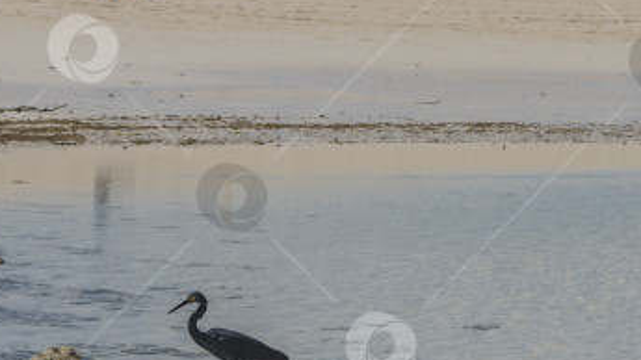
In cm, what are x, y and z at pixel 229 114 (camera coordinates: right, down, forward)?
(-177, -129, 3071)

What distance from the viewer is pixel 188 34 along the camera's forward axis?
138ft

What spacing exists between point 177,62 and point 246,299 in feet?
82.3

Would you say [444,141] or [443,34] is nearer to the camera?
[444,141]

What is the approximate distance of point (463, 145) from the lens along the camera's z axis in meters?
27.8

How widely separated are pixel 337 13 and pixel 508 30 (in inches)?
206

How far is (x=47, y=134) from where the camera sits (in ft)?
89.6

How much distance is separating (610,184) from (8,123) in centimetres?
1181

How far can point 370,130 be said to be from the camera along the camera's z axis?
29570 mm

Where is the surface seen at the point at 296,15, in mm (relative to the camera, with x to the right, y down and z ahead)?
(-699, -4906, 46474)

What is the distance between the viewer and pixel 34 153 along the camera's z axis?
81.9 feet

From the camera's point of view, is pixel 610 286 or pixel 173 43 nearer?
pixel 610 286

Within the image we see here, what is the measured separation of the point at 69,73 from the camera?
3589 centimetres

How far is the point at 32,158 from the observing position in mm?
24247

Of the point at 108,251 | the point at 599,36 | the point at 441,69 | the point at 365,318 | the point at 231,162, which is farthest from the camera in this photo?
the point at 599,36

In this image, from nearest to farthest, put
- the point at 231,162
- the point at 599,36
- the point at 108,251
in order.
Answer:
the point at 108,251 → the point at 231,162 → the point at 599,36

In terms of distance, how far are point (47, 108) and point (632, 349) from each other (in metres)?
21.2

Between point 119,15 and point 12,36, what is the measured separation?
458 cm

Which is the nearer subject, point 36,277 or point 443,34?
point 36,277

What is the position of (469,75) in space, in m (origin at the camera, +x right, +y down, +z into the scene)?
(3.66, -2.59, 37.87)

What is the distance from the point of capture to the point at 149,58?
37.9 m

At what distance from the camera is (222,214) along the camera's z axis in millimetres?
18336

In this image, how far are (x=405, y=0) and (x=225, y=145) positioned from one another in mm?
24857
